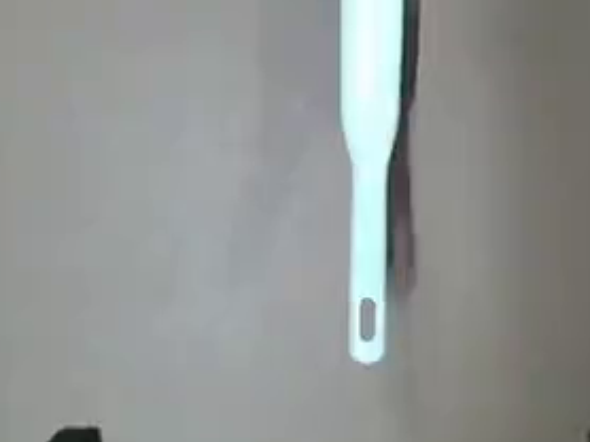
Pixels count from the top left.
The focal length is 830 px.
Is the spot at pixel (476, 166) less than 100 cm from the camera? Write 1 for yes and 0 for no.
1
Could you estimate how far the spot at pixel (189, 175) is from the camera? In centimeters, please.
Along the camera's viewing axis, the spot at pixel (189, 175) is 61 cm out.
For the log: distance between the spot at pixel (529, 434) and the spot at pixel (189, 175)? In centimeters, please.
Going straight from the spot at pixel (529, 434) to the spot at pixel (189, 175) covers 32 cm.
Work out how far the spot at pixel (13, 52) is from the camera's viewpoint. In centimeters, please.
The estimated depth of the spot at pixel (13, 52) from the camera is 60 cm.
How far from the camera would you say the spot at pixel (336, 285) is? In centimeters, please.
The depth of the spot at pixel (336, 285) is 61 cm.
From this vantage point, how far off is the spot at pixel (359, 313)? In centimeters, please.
Judging by eye, the spot at pixel (359, 313) is 54 cm from the camera.
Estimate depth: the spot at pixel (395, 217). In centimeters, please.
From the viewpoint of this photo, the spot at pixel (395, 217) is 60 cm away.
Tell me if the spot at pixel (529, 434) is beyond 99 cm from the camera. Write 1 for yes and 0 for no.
0
